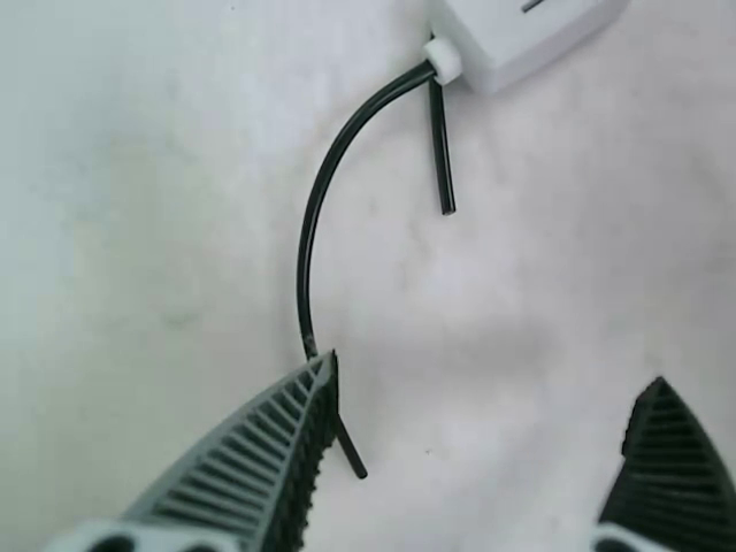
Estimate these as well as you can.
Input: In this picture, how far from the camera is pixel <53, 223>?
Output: 17.5 centimetres
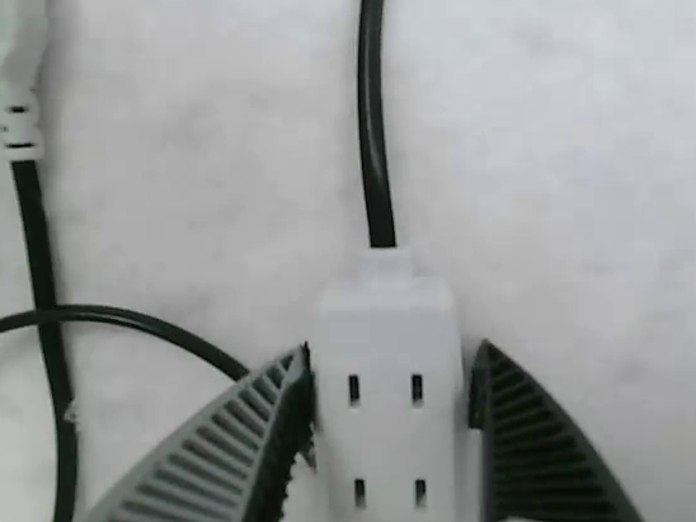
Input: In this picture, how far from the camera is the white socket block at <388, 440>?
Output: 11.4 centimetres
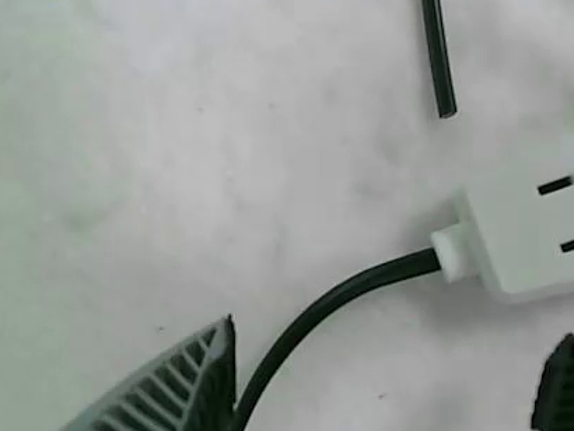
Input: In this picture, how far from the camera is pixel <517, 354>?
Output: 13.8 centimetres
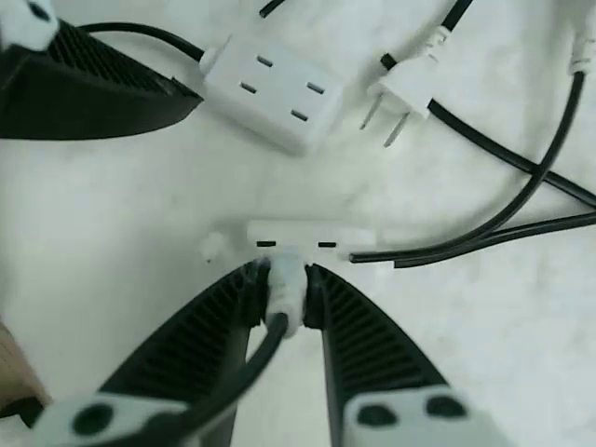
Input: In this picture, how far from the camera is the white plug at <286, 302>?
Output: 11.7 centimetres
